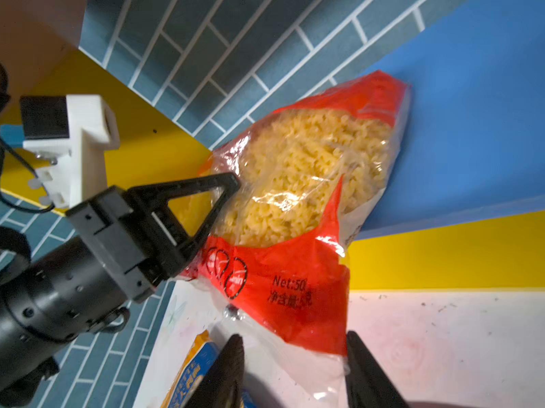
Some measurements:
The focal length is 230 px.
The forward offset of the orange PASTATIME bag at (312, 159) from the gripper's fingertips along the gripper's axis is 4 inches.
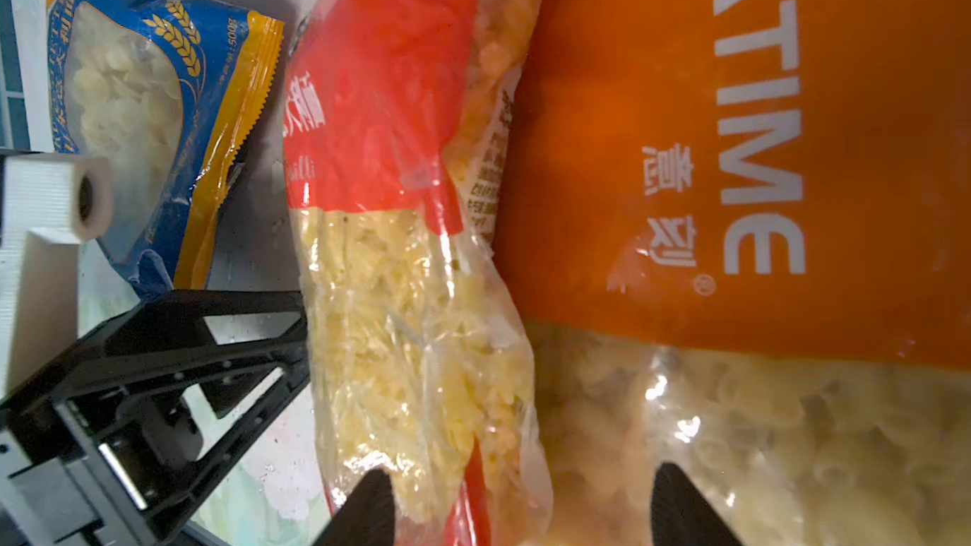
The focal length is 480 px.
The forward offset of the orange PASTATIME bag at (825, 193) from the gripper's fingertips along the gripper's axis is 1 inch.
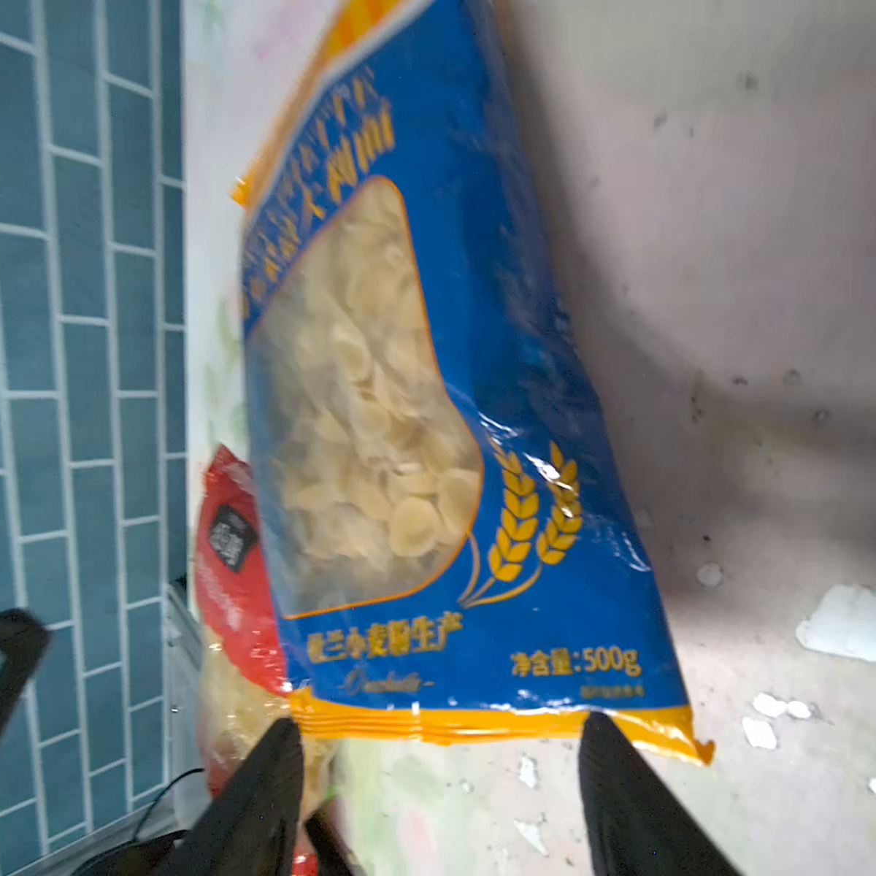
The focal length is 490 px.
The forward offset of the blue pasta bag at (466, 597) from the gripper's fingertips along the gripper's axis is 2 inches.
